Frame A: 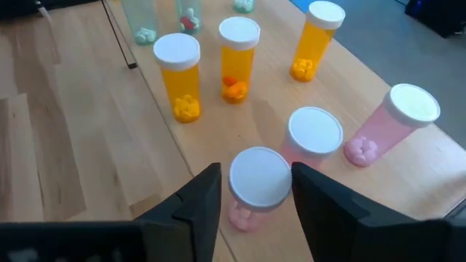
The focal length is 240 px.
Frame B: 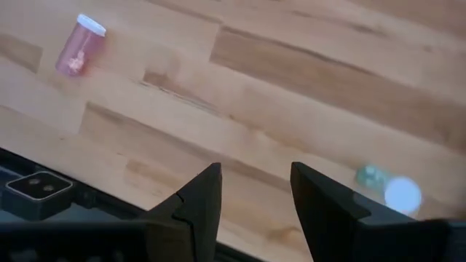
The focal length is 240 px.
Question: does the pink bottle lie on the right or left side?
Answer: left

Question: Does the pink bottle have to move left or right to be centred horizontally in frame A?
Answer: left

